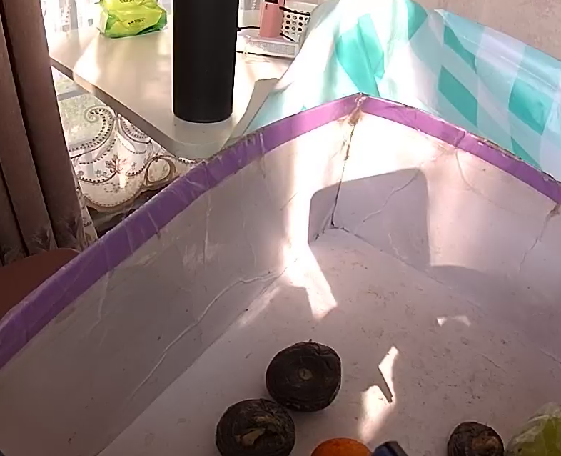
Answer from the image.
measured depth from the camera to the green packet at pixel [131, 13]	78.4cm
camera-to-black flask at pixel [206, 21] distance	39.8cm
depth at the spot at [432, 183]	30.6cm
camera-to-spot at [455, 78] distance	43.5cm
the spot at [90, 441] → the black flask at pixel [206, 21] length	37.8cm
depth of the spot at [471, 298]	31.9cm
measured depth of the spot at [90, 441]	18.0cm
